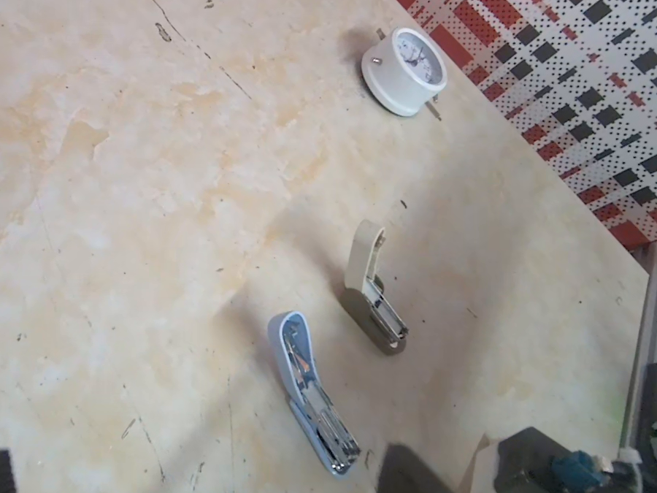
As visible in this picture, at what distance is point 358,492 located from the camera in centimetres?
37.7

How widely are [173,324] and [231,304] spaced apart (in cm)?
5.0

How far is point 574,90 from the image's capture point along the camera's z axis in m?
0.748

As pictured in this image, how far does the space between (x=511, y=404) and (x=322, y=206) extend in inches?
9.07

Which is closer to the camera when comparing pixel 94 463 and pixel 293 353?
pixel 94 463

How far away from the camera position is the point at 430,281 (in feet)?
1.669

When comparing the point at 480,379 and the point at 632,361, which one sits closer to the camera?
the point at 480,379

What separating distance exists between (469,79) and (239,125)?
0.395m

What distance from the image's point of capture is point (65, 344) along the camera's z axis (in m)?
0.283

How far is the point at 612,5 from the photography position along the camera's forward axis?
68.1cm

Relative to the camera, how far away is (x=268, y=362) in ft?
1.211

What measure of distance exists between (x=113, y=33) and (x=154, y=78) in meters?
0.054

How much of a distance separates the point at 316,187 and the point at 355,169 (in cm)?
6.0

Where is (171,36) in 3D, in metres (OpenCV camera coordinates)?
(-0.145, -0.185, 0.431)

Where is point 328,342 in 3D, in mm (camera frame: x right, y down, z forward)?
(-5, 69, 410)

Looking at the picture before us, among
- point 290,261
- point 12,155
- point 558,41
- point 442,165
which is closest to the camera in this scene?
point 12,155

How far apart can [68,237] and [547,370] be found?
1.518 ft

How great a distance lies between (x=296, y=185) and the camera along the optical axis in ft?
1.491

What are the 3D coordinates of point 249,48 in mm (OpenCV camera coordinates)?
(-80, -189, 488)

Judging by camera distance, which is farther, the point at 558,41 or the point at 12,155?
the point at 558,41

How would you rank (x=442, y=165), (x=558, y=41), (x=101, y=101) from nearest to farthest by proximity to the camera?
(x=101, y=101) → (x=442, y=165) → (x=558, y=41)

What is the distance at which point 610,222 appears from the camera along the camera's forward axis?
2.704 feet

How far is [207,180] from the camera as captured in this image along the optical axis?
0.396m
